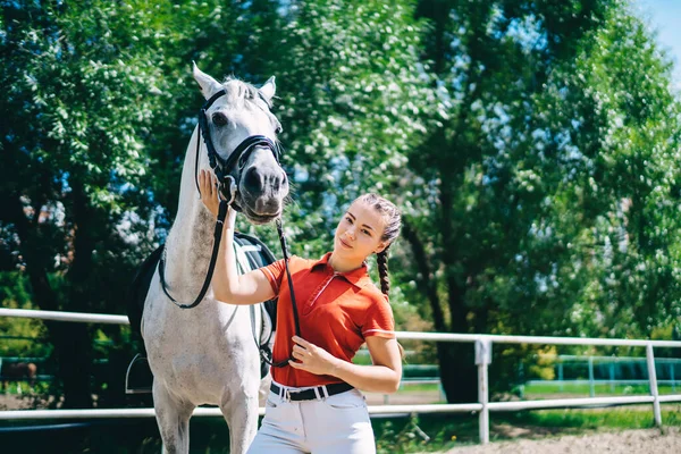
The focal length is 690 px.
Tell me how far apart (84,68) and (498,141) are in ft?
25.6

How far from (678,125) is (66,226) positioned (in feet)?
35.0

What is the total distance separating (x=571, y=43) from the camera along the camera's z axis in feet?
39.9

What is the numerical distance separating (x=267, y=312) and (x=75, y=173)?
15.4 ft

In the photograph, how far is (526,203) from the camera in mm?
11797

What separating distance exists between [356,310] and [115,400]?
25.4ft

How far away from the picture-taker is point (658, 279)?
12.0m

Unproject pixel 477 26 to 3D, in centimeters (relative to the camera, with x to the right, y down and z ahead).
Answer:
(252, -369, 1268)

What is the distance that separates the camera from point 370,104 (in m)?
8.65

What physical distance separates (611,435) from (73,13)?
7.89 meters

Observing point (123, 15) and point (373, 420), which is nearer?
point (123, 15)

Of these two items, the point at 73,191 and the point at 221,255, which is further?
the point at 73,191

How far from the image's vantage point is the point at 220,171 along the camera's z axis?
9.20ft

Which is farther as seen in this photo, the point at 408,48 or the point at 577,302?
the point at 577,302

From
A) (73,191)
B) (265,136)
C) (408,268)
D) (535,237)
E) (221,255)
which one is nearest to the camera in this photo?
(221,255)

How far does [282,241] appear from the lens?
2572mm

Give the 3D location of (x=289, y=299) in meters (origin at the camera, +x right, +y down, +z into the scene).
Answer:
(-0.17, 0.25, 2.38)

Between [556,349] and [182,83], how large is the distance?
50.4ft

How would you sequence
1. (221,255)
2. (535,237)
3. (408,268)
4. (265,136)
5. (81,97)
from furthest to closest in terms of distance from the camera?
(408,268) > (535,237) > (81,97) > (265,136) > (221,255)

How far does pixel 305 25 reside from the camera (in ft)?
28.0

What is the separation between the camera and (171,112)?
8.23 m

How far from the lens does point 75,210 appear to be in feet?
29.7

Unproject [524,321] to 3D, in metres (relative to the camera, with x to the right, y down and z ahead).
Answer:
(3.34, 1.71, 12.45)
